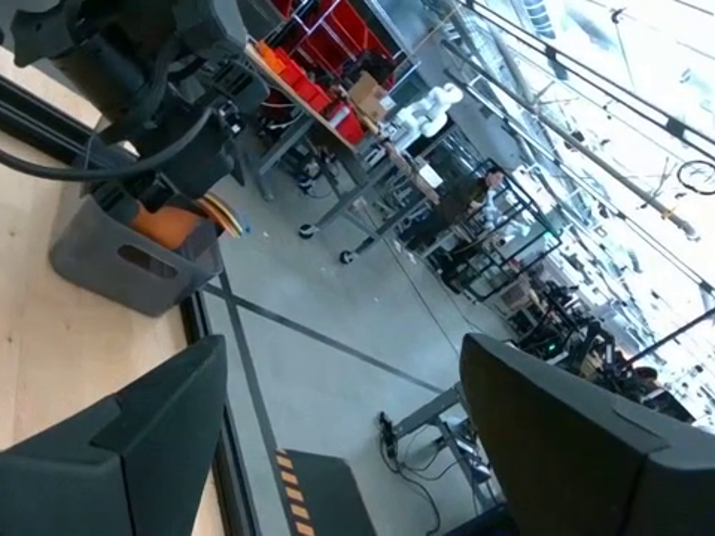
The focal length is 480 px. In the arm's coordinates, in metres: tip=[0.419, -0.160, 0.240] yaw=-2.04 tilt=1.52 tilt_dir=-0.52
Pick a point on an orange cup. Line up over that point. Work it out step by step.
Orange cup: at (182, 224)
Going straight down, the gripper lands: below the picture
Offset right in the picture ≈ -0.023 m
Offset up in the picture ≈ 0.340 m
Picture right, in the arm's axes = (cos(yaw), sin(yaw)) = (cos(-2.04), sin(-2.04)) = (-0.452, -0.892)
Picture up, in the arm's axes = (-sin(yaw), cos(yaw)) = (0.892, -0.452)
Move = offset right × picture right + offset up × picture up = -0.023 × (-0.452, -0.892) + 0.340 × (0.892, -0.452) = (0.314, -0.133) m
New position = tip + move = (0.419, -0.160) + (0.314, -0.133) = (0.733, -0.293) m
Distance to move = √(0.314² + (-0.133)²) = 0.341 m
Lined up before moving (within 0.02 m)? 0.341 ≥ 0.02, so no
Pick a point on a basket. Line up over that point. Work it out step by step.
Basket: at (130, 261)
Going straight down, the gripper lands: below the picture
Offset right in the picture ≈ -0.039 m
Offset up in the picture ≈ 0.284 m
Picture right, in the arm's axes = (cos(yaw), sin(yaw)) = (cos(-2.04), sin(-2.04)) = (-0.452, -0.892)
Picture up, in the arm's axes = (-sin(yaw), cos(yaw)) = (0.892, -0.452)
Move = offset right × picture right + offset up × picture up = -0.039 × (-0.452, -0.892) + 0.284 × (0.892, -0.452) = (0.271, -0.094) m
New position = tip + move = (0.419, -0.160) + (0.271, -0.094) = (0.690, -0.254) m
Distance to move = √(0.271² + (-0.094)²) = 0.287 m
Lined up before moving (within 0.02 m)? 0.287 ≥ 0.02, so no
